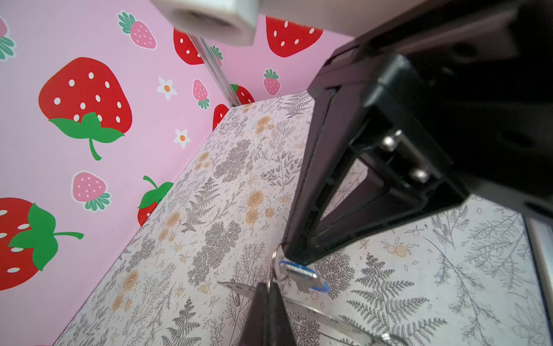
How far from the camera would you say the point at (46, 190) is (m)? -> 0.423 m
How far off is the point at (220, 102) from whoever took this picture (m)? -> 0.783 m
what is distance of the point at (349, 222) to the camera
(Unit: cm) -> 9.9 cm
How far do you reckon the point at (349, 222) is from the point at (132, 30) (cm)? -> 72.7 cm
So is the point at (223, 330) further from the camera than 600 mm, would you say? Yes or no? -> no
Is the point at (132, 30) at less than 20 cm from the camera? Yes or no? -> no
